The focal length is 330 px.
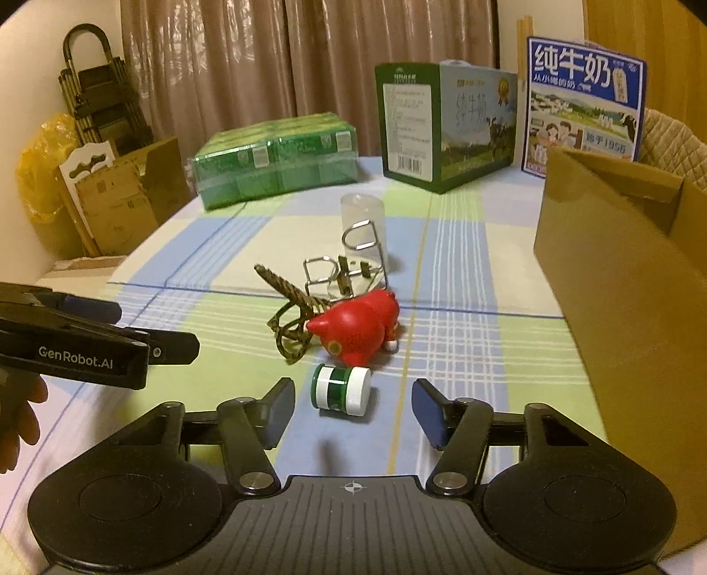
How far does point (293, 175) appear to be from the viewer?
49.7 cm

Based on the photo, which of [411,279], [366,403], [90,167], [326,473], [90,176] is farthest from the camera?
[90,167]

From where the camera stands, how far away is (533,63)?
0.41 m

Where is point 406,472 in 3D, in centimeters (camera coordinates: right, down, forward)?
(3.1, 9.9, 17.7)

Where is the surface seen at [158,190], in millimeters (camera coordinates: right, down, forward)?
(-692, -410, 973)

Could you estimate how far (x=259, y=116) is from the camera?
1366mm

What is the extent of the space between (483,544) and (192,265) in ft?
1.37

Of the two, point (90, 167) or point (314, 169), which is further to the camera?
point (90, 167)

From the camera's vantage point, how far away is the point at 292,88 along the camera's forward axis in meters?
1.23

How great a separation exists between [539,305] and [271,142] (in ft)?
1.43

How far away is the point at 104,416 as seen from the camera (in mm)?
211

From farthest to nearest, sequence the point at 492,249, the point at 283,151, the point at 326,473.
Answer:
the point at 283,151 → the point at 492,249 → the point at 326,473

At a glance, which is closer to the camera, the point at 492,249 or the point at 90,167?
the point at 492,249

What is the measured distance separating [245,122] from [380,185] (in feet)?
4.14

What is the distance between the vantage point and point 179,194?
3.619 ft

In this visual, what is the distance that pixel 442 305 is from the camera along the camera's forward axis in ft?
0.95

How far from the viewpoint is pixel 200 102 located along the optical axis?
131.4 centimetres

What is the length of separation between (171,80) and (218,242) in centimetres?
158.1

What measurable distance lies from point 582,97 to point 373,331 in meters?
0.55

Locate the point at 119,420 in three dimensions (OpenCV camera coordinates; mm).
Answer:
(-191, 93, 209)

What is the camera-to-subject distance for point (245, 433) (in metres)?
0.08

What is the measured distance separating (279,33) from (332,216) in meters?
1.27

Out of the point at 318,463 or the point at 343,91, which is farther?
the point at 343,91
